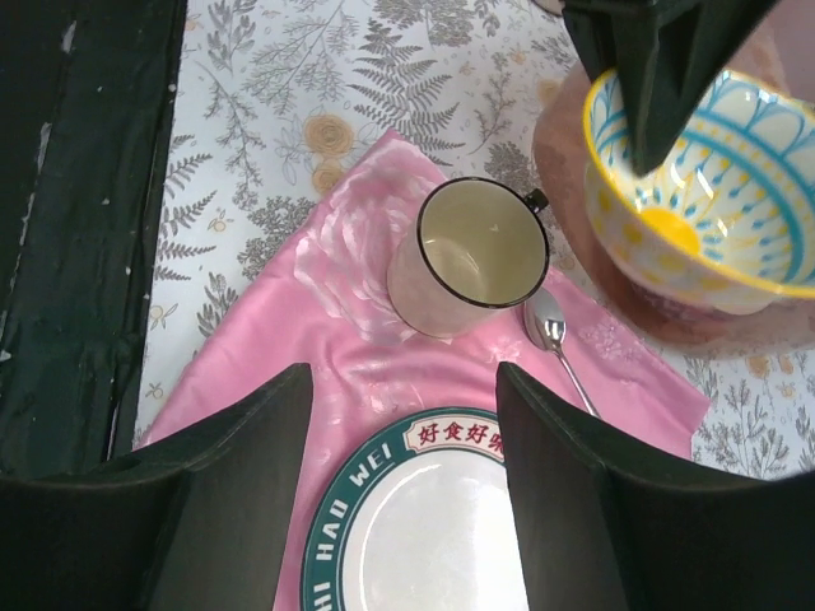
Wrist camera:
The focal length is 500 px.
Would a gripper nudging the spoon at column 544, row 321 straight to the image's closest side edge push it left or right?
right
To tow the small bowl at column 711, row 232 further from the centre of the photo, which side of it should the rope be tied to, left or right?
right
